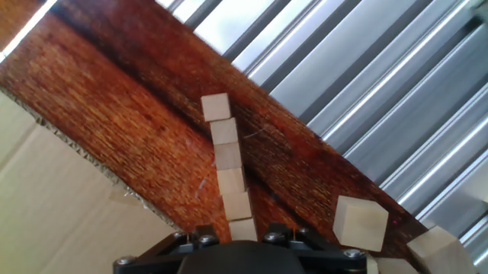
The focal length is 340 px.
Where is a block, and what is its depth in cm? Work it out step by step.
Position in the image: (361, 216)
Edges: (335, 219), (385, 228)
Size in pixels = sqrt((385 - 335)^2 + (228 - 219)^2) = 51 px
Actual size ≈ 3.7 cm
Depth = focal length * actual size / size in pixels = 340 * 3.7 / 51 = 24.7 cm
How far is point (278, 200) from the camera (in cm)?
28.4
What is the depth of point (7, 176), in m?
0.28
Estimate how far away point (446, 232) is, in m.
0.26
